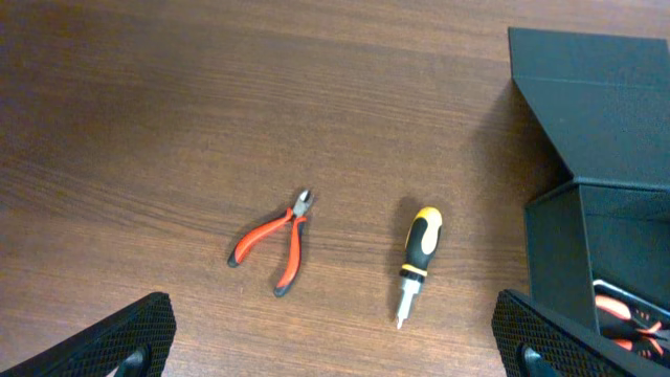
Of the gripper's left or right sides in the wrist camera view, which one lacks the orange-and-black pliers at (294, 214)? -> Right.
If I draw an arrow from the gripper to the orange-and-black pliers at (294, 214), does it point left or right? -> Left.
